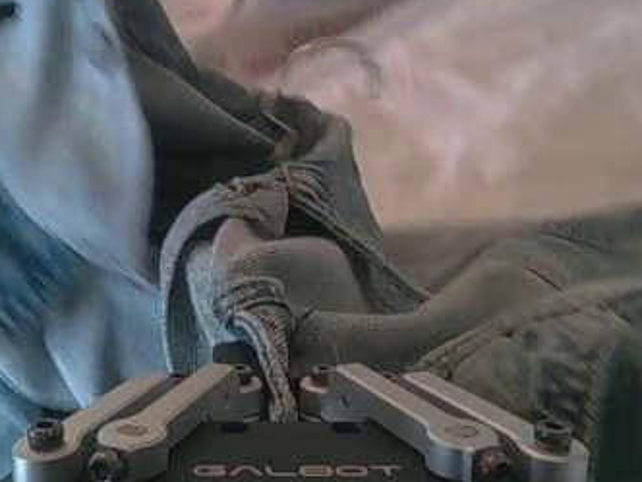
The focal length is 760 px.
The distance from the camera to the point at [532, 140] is 27.5in.
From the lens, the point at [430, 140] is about 29.6in away.
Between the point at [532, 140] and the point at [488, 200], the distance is 3.7in.
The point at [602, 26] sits 36.3in from the camera.
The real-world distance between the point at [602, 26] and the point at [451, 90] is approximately 9.4in.
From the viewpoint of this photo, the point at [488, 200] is 25.3in away.
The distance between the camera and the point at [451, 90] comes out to 32.4in.
